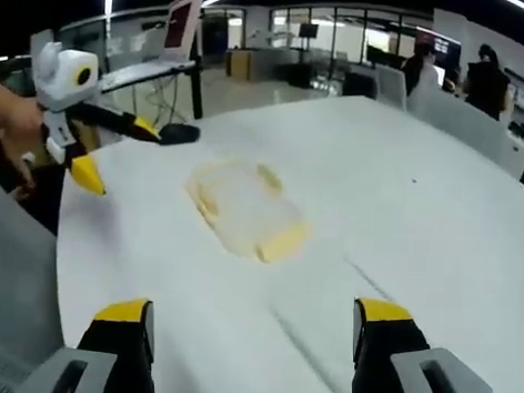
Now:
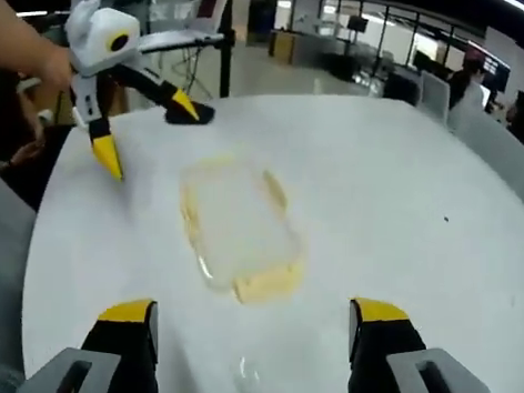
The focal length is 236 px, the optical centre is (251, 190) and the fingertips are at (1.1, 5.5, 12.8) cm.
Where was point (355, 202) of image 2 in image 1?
[338, 180]
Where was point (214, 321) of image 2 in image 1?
[246, 279]
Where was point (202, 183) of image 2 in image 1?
[211, 182]
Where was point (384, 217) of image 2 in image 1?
[364, 187]
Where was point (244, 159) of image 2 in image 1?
[237, 161]
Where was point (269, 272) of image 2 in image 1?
[280, 237]
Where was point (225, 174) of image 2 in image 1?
[225, 175]
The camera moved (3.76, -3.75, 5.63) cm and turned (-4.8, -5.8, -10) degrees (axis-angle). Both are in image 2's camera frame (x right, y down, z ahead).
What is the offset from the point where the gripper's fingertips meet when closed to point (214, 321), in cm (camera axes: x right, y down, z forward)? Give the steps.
In image 1: (246, 279)
Lens distortion: too large to triangulate
Depth by eye ≈ 17.5 cm
Right of the camera ≈ -3.1 cm
Down from the camera ≈ 11.0 cm
Offset = (right, down, depth) - fingertips = (-3.1, 11.0, 17.5) - (1.1, 5.5, 12.8) = (-4.2, 5.5, 4.7) cm
Between the fingers? no
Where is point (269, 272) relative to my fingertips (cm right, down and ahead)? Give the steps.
In image 1: (280, 237)
Lens distortion: small
With the camera's turn undone = (280, 237) rotated by (4.8, 5.8, 10) degrees = (297, 224)
Parallax in y = 224 - 272 = -48 px
Pixels from centre = 224 - 190 = 34 px
Depth = (focal length × move down - pixels from centre × move ahead) / parallax = (236 × (-3.75) - 34 × 5.63) / (-48) = (-885 - 191.42) / (-48) = -1076.42 / (-48) = 22.4 cm
Right of the camera ≈ 1.8 cm
Down from the camera ≈ 8.2 cm
Offset = (right, down, depth) - fingertips = (1.8, 8.2, 22.4) - (1.1, 5.5, 12.8) = (0.7, 2.7, 9.6) cm
Between the fingers? no
